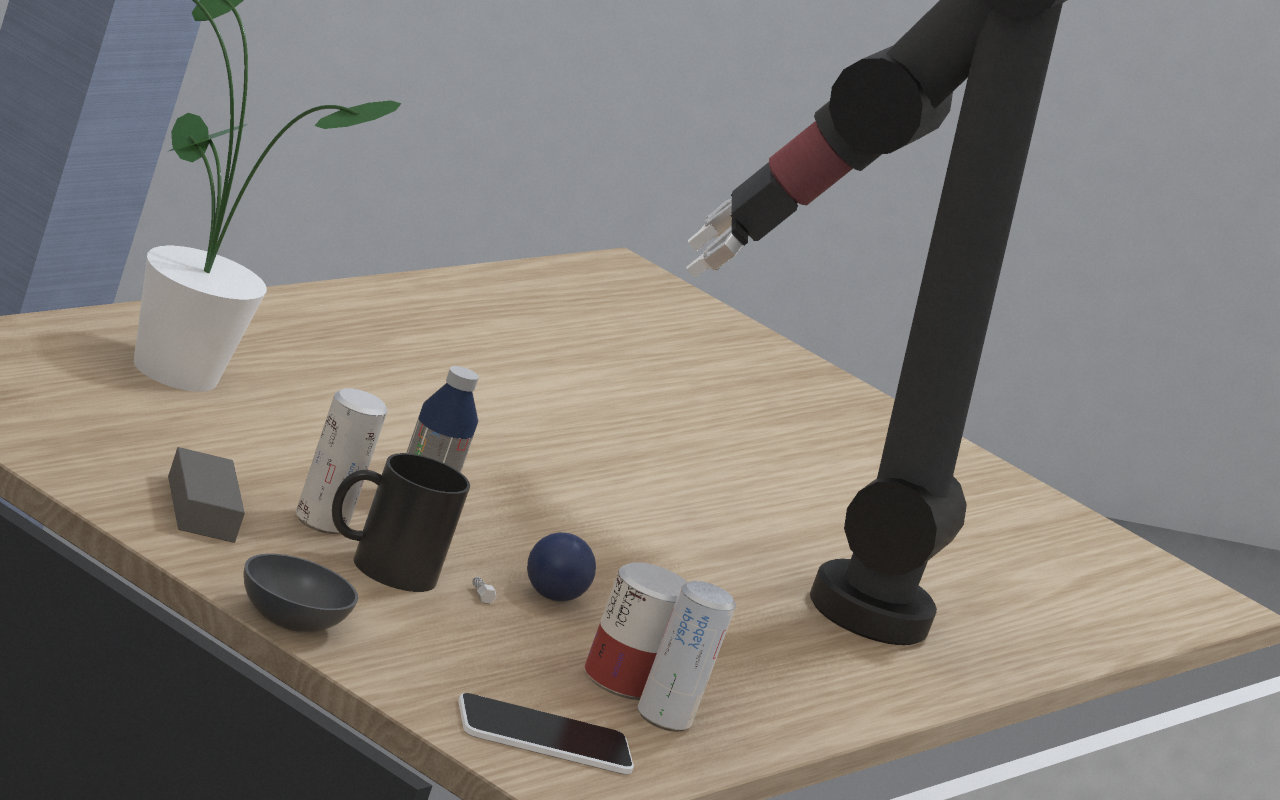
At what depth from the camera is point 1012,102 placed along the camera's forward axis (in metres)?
4.30

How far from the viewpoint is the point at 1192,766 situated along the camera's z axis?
4.19m

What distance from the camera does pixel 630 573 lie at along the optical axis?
4.08 m

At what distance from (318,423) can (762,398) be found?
0.71m

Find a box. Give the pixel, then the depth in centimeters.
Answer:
(206,495), 412.5 centimeters

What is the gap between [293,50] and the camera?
22.124 ft

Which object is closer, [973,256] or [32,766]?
[32,766]

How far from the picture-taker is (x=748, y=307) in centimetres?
718.2

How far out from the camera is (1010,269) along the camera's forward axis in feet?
23.97

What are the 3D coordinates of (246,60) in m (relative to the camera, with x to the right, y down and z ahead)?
(-0.394, -0.340, 4.406)

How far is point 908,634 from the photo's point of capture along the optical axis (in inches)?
175.05

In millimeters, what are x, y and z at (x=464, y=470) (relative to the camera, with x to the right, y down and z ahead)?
(-179, 72, 4503)

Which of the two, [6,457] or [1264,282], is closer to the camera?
[6,457]

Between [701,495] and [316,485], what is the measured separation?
59.0 centimetres

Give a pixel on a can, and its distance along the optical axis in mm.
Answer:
[341, 457], 4194 mm

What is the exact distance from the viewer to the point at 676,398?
4927 mm

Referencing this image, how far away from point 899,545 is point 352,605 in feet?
2.21

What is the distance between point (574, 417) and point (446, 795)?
3.445ft
